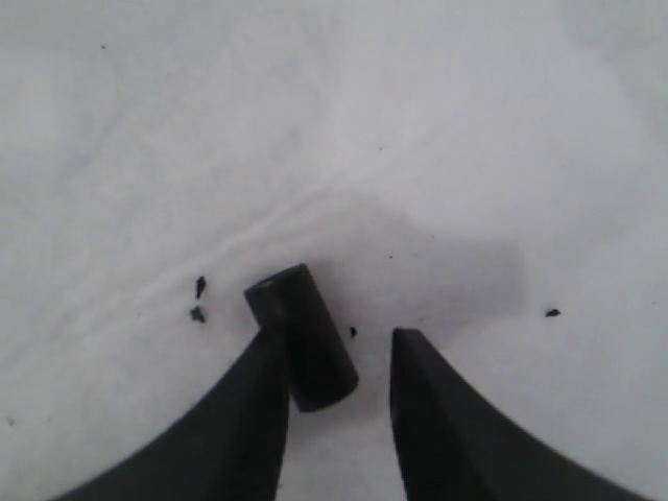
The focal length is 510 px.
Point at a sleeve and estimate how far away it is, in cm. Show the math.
Pixel: (303, 335)
Edge pixels: (273, 276), (333, 403)
Apparent size = √((333 − 273)² + (403 − 276)²) = 140 px
Actual size ≈ 3.5 cm
Distance from the camera = focal length × actual size ÷ apparent size = 510 × 3.5 ÷ 140 = 12.8 cm
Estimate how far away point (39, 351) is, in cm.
12.3
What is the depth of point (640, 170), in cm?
17.2
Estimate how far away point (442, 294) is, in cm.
15.0
